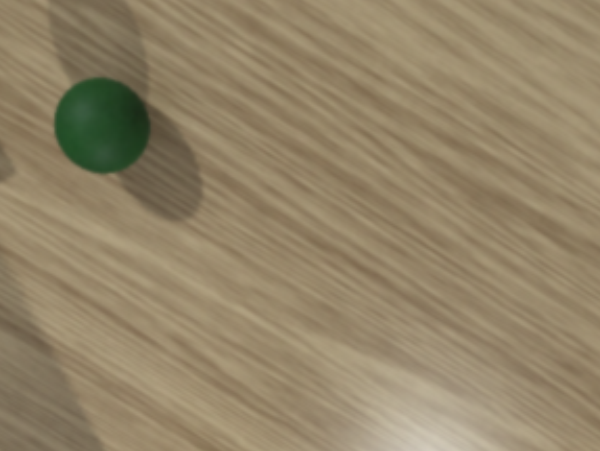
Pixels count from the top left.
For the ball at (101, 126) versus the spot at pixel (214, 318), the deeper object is the spot at pixel (214, 318).
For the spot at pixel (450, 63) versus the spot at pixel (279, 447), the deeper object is the spot at pixel (279, 447).
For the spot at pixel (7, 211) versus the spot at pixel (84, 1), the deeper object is the spot at pixel (7, 211).
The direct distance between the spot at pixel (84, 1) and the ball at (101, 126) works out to 3.9 cm.
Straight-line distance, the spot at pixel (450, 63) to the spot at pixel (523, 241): 5.2 cm.
